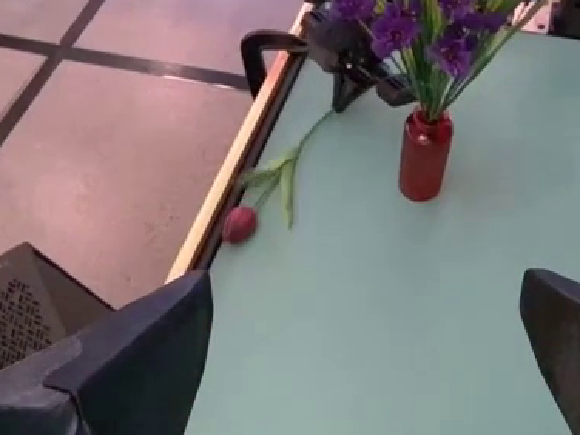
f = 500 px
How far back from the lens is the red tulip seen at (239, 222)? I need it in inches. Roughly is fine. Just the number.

23

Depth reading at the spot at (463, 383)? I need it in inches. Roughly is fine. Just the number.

19

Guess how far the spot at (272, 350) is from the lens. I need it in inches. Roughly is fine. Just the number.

21

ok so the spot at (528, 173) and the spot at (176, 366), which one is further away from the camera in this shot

spot at (528, 173)

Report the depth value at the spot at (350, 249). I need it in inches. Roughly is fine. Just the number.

23

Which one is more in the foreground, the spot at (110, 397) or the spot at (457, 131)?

spot at (110, 397)

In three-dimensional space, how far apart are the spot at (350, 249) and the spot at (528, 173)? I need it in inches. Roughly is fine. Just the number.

10

